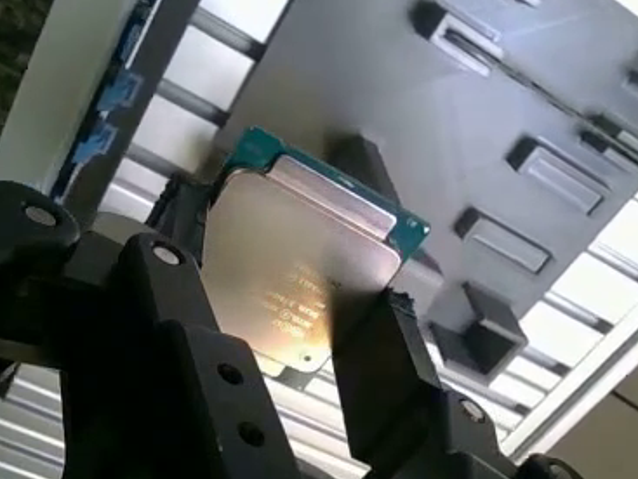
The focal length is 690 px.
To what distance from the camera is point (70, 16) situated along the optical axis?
0.173m

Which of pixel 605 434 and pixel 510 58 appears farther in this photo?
pixel 605 434

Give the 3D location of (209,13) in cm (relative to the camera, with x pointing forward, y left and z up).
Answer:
(34.1, 5.4, 11.1)

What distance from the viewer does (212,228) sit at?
0.137m

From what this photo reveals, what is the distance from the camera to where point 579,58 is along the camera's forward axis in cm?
36.3

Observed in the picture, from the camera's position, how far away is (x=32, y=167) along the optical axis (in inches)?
7.48

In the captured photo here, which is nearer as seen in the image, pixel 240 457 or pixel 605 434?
pixel 240 457

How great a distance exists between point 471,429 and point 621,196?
32.4 centimetres

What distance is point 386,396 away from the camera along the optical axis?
0.434 feet

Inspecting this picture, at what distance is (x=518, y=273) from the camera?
0.417 meters

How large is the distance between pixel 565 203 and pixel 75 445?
0.355 metres

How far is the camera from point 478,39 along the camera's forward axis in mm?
332

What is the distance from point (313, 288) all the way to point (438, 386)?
0.034 metres

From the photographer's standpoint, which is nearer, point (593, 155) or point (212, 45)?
point (212, 45)

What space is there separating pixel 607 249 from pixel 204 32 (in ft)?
0.872

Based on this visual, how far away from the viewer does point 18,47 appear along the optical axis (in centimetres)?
31.9

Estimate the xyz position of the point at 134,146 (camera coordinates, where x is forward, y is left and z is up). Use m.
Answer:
(0.367, 0.099, 0.050)
